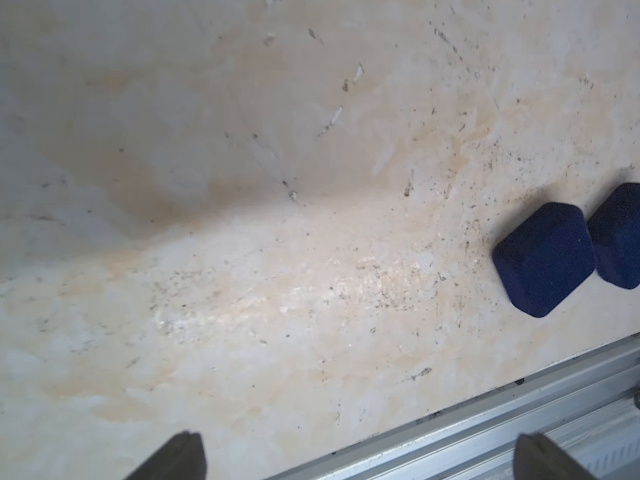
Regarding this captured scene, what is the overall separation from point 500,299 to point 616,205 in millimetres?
100

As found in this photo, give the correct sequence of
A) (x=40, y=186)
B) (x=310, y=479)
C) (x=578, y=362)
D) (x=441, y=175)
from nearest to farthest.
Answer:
1. (x=40, y=186)
2. (x=441, y=175)
3. (x=310, y=479)
4. (x=578, y=362)

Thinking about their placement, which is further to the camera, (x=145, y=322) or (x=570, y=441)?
(x=570, y=441)

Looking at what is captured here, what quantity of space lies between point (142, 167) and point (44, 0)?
0.201 feet

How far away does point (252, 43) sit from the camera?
156 mm

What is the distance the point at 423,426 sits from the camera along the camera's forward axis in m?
0.236

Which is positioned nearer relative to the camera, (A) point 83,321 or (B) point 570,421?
(A) point 83,321

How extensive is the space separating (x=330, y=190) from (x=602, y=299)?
24.2 cm

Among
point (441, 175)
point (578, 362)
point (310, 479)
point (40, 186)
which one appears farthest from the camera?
point (578, 362)

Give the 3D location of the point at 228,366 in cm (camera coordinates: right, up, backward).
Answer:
(-4.8, -6.4, -18.9)

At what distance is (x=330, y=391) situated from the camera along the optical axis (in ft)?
0.690

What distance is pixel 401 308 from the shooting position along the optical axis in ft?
0.686

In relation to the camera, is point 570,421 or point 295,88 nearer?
point 295,88

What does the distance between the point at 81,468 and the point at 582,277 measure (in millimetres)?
306

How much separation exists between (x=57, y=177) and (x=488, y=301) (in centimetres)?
24.3

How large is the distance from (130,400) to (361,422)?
0.442 ft

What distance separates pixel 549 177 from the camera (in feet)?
0.703

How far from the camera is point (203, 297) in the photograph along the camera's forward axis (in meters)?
0.177

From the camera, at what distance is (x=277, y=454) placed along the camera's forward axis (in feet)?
0.692

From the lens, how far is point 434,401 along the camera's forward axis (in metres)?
0.235

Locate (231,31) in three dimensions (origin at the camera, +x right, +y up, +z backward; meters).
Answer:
(-0.037, 0.083, -0.153)

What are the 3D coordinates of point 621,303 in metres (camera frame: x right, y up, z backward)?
(0.250, -0.049, -0.263)

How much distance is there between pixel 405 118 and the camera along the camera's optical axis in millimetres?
181
